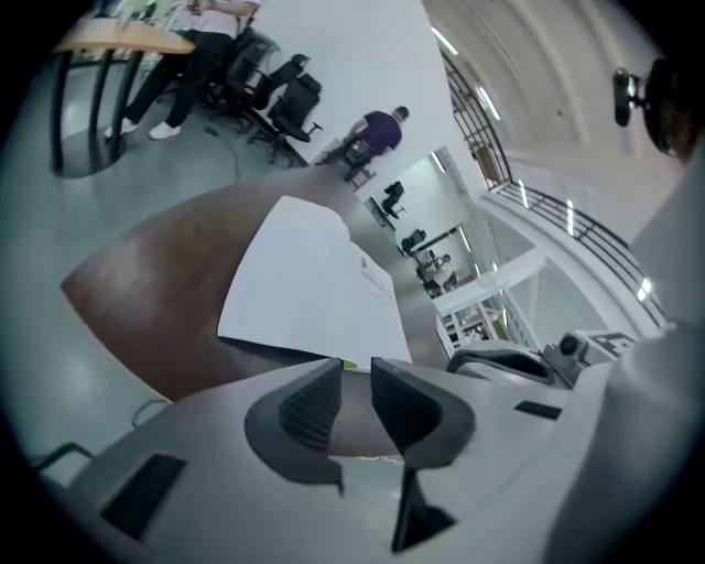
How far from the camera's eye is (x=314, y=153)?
2.04m

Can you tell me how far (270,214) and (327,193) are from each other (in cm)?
28.4

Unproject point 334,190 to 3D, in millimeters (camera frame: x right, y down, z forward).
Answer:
(-71, -298, 516)

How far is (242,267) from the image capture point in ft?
0.51

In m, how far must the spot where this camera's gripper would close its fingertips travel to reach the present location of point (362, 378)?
0.15

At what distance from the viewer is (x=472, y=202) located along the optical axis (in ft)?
11.70

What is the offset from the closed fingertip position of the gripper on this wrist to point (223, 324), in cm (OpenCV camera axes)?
(-12.3, -1.4, 1.0)

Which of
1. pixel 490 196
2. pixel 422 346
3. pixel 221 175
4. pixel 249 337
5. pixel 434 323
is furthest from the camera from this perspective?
pixel 490 196

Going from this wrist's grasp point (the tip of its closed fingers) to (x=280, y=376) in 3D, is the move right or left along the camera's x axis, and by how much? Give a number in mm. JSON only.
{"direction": "left", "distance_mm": 50}

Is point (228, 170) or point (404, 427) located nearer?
point (404, 427)

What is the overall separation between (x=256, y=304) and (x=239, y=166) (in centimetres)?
182.9

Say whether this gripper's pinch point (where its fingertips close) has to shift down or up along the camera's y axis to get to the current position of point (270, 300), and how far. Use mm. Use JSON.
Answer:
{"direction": "up", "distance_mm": 32}

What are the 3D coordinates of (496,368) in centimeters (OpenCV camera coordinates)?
(9.0, 5.8, 8.0)

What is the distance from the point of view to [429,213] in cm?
475.9

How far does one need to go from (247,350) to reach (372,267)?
35.1cm

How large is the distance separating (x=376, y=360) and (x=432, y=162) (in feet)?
17.70

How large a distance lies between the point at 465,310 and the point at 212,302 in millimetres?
3008

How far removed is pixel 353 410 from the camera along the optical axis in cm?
18.1

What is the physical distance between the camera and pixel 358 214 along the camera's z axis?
60.1 cm

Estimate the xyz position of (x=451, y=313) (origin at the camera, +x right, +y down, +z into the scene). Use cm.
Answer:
(153.7, 55.9, 244.3)

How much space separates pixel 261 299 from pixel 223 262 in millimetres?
58

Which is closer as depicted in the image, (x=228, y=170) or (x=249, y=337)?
(x=249, y=337)

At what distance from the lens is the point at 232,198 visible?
18.5 cm

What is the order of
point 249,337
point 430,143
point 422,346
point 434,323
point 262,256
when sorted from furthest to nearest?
point 430,143 > point 434,323 > point 422,346 > point 262,256 > point 249,337

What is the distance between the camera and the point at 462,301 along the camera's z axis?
7.443 ft

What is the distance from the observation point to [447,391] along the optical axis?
0.06 metres

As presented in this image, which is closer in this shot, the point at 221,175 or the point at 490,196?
the point at 221,175
